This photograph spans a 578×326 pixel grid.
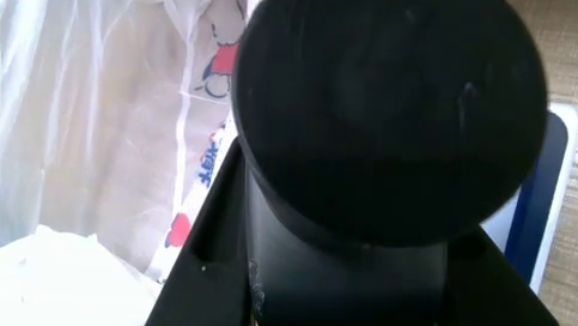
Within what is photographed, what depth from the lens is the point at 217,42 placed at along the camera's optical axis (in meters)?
0.345

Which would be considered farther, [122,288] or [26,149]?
[26,149]

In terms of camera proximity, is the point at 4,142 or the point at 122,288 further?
the point at 4,142

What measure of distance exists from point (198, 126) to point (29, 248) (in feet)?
0.484

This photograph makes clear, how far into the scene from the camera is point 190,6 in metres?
0.359

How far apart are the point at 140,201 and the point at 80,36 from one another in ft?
0.491

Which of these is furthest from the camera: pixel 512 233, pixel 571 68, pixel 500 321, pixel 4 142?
pixel 4 142

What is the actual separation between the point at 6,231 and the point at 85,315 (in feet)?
0.457

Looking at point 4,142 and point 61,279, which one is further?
point 4,142

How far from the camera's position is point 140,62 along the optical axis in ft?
1.225

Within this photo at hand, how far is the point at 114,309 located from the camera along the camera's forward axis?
20.8 centimetres

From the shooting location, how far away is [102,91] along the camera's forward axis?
36.5 centimetres

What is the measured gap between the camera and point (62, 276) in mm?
233

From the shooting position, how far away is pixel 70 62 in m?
0.330

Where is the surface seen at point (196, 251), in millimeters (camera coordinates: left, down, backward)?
(20, 19, -84)

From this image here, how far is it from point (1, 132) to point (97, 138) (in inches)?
3.24

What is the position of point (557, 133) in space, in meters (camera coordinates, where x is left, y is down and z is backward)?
(-0.103, -0.011, -0.149)

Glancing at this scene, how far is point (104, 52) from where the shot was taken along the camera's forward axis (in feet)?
1.168

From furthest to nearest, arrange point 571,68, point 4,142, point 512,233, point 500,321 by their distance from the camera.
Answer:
point 4,142
point 571,68
point 512,233
point 500,321

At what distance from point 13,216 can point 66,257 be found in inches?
4.05

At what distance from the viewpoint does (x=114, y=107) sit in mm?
372

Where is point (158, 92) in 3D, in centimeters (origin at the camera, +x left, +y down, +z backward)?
(11.9, -6.4, -35.8)
